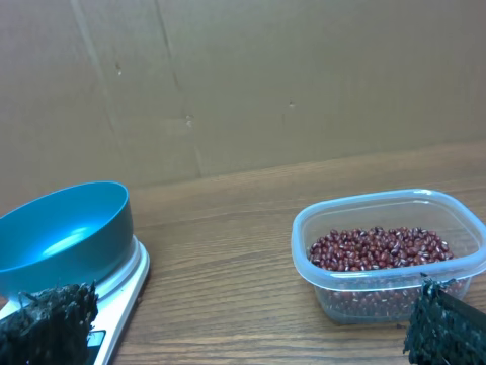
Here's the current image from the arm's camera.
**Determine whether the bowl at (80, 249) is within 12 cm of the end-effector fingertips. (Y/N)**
N.

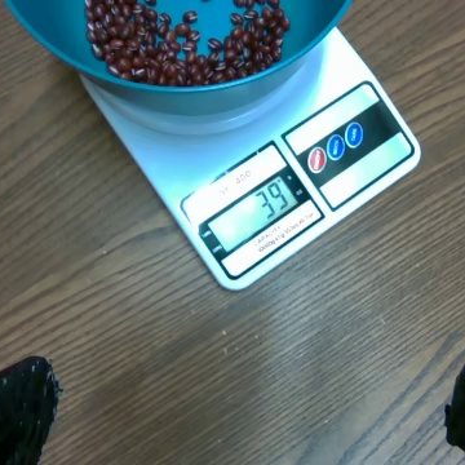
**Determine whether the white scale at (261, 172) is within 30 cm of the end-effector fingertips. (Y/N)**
Y.

